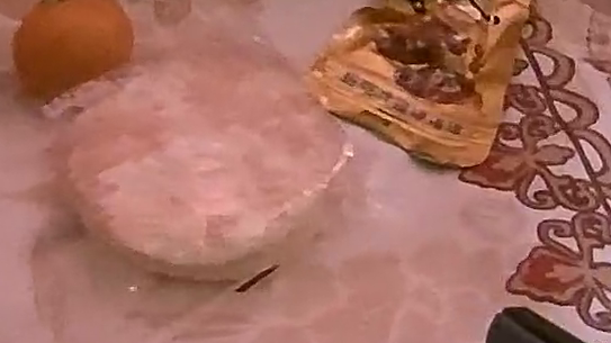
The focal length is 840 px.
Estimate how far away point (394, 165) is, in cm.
23.8
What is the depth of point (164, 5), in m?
0.290
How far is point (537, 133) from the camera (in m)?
0.244
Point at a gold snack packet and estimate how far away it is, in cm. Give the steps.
Location: (421, 65)
Opposite edges: (338, 34), (509, 82)
Span in pixels = √((509 - 338)² + (82 - 34)²) = 178 px
True span ≈ 6.0 cm
Distance = focal length · true span / span in pixels = 840 · 6.0 / 178 = 28.3 cm
